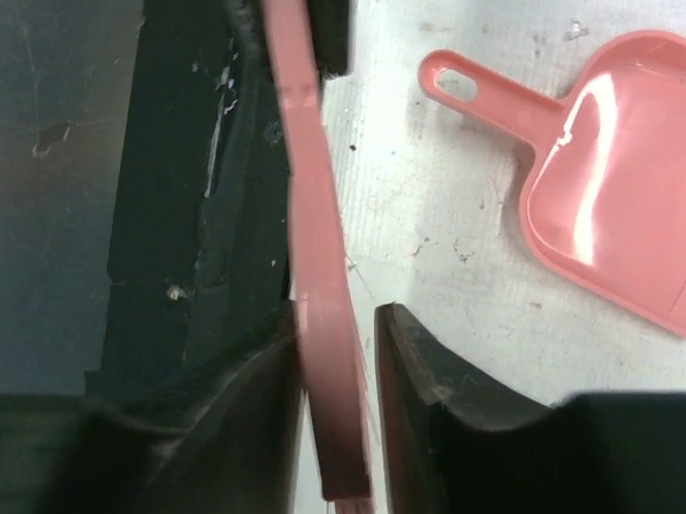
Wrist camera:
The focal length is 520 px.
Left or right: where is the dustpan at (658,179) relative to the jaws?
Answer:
right
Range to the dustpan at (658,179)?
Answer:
around 29.5 cm
